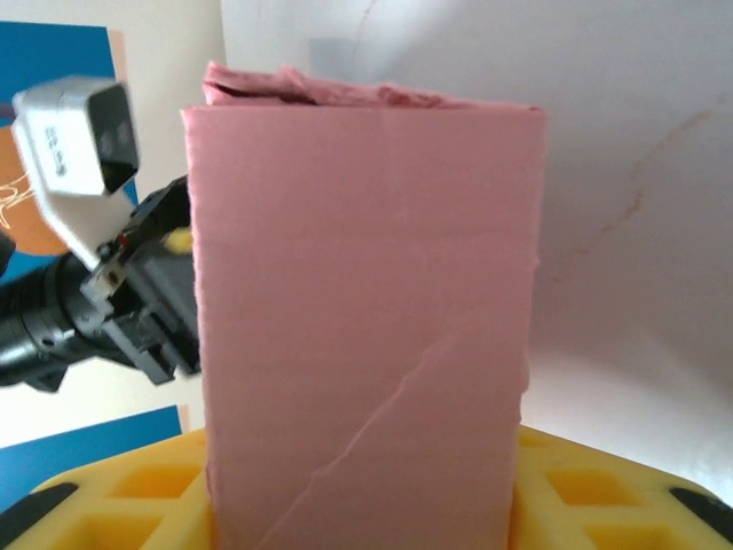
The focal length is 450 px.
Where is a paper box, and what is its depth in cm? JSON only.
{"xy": [361, 320], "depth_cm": 5.8}
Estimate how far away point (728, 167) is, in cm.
8.4
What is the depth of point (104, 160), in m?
0.19
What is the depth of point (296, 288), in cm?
5.7
